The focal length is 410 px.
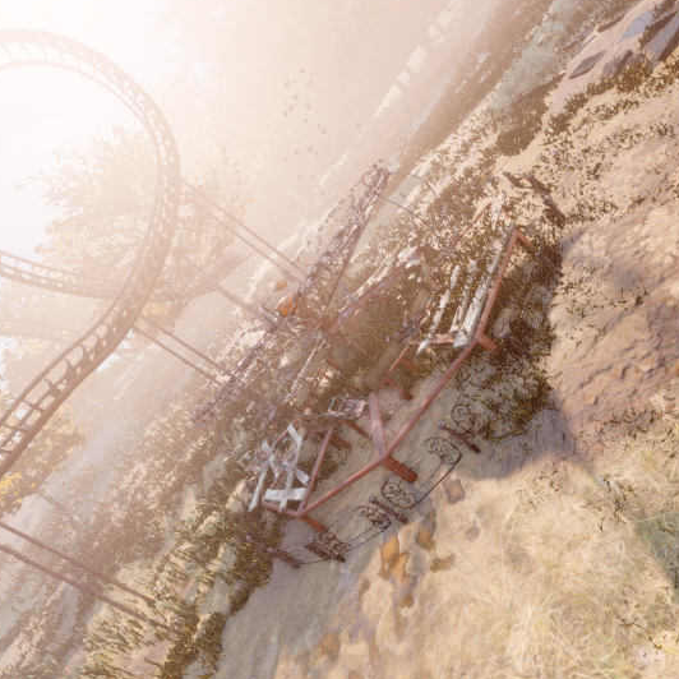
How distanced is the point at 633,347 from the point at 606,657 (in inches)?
155

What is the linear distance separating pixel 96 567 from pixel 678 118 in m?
35.9

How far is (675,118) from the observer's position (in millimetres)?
8681

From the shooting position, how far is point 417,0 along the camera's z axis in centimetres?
8026

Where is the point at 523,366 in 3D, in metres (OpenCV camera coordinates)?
(3.42, 0.51, 7.82)

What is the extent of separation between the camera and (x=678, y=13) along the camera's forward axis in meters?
11.3

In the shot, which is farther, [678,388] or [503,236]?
[503,236]

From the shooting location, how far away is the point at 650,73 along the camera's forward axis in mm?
11295

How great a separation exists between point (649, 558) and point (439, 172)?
68.5 feet

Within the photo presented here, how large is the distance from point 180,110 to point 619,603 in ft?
223

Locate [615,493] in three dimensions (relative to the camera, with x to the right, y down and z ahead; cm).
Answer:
(327, 183, 505)

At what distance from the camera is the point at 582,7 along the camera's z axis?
2011cm

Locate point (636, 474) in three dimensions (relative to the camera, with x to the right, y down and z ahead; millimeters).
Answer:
(3489, 1591, 5030)

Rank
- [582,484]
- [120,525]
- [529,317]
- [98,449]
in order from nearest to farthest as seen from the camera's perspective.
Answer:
[582,484] < [529,317] < [120,525] < [98,449]

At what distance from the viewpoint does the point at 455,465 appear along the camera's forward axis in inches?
305

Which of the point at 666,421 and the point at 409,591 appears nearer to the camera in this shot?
the point at 666,421

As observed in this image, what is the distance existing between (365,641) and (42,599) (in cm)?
3806

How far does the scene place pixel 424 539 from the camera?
294 inches

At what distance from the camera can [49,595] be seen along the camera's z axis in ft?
101

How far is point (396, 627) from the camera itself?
6.77m

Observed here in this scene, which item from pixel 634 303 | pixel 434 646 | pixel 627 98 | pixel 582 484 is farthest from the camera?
pixel 627 98

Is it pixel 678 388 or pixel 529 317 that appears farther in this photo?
pixel 529 317

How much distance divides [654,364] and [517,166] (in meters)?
10.7
